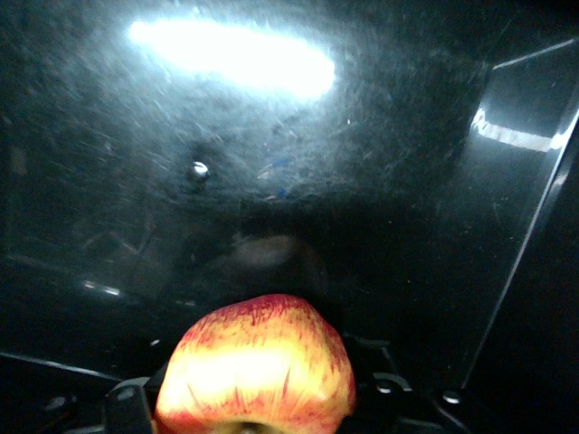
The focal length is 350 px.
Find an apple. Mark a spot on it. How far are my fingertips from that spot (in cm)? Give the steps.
Where the fingertips would meet: at (270, 353), depth ≈ 16.4 cm
Apple: at (262, 366), depth ≈ 10.5 cm
Ahead = object depth - fingertip depth = 10.5 - 16.4 = -5.9 cm
Right of the fingertips ≈ 0.1 cm
Down from the fingertips ≈ -1.8 cm
Distance = √(ahead² + right² + down²) = √((-5.9)² + 0.1² + (-1.8)²) = 6.2 cm
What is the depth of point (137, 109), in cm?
14.1
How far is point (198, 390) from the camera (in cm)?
10.4
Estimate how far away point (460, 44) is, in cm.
13.7
